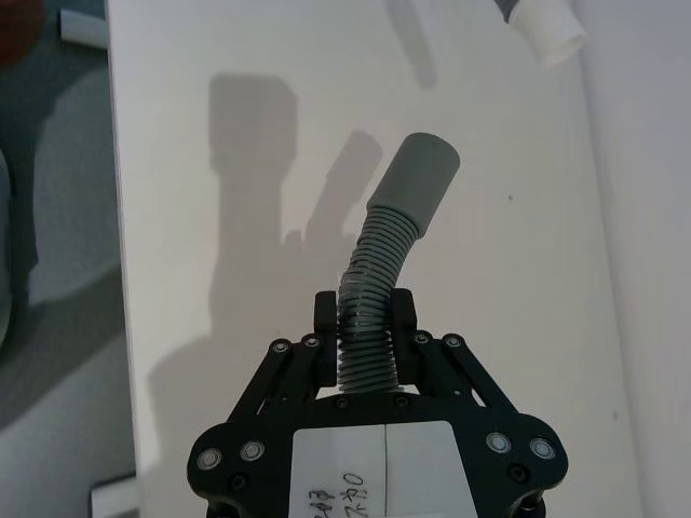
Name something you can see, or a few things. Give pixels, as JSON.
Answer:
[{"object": "grey floor", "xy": [54, 239]}]

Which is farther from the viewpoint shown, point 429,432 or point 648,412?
point 648,412

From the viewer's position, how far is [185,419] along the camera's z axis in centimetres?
18.4

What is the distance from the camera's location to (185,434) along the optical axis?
18.4 cm

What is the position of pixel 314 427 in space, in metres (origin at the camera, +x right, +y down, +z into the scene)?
(-0.008, 0.043, 0.108)

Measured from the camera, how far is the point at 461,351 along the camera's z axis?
141 millimetres

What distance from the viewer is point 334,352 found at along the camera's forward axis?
0.15m

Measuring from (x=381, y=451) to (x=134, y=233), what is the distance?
146 millimetres

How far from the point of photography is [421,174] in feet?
0.55

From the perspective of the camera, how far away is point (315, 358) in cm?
14.3

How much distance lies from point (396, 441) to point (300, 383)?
0.131 ft

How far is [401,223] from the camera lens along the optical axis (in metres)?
0.17

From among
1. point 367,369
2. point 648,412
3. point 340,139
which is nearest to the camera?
point 367,369

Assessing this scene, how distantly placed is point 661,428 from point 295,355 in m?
0.38

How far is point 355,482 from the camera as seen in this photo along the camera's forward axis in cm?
9.5

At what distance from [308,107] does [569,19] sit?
0.436 feet

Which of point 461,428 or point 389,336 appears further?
point 389,336

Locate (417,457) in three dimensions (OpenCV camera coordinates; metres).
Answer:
(0.016, 0.047, 0.100)
